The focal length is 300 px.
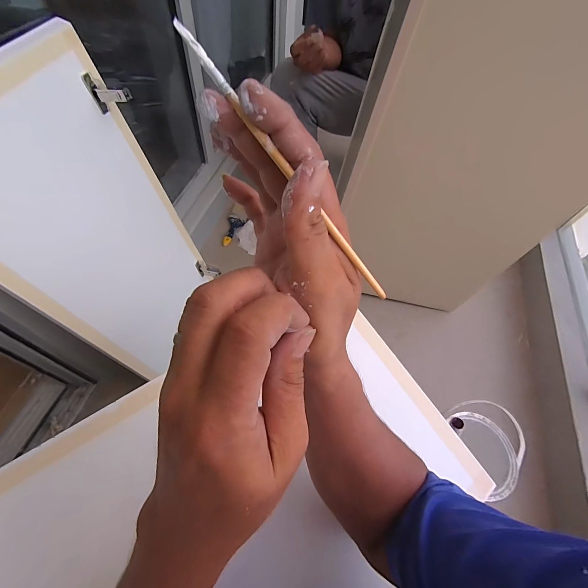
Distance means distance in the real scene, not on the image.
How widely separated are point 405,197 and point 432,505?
2.454 ft

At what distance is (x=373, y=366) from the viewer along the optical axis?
18.60 inches

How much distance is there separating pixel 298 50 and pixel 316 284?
78.9 centimetres

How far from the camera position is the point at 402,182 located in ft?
2.654

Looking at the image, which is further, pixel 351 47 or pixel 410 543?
pixel 351 47

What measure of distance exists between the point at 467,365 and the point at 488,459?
32.3 cm

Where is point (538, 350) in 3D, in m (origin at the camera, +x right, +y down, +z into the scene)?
(0.777, 0.178, 0.964)

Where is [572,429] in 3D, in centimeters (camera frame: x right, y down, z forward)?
(71.0, 34.4, 77.1)

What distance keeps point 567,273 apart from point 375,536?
3.876 ft

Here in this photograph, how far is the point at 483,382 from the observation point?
911 millimetres

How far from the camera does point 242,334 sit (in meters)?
0.121

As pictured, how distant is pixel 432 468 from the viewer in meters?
0.429

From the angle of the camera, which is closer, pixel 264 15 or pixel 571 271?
pixel 571 271

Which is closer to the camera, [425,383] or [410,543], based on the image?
[410,543]

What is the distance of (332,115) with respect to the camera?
0.982 meters

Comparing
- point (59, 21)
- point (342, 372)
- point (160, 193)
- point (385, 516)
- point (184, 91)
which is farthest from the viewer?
point (184, 91)

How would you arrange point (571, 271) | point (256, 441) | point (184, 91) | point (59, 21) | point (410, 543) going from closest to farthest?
point (256, 441) → point (410, 543) → point (59, 21) → point (184, 91) → point (571, 271)

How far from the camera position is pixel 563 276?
1031 millimetres

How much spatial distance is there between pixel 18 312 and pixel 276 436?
58.5cm

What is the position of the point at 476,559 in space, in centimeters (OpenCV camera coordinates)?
(12.3, 18.0, 20.5)

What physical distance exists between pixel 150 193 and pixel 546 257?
1266mm

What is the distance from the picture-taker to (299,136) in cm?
15.3

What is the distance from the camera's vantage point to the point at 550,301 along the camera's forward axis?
97.9 cm
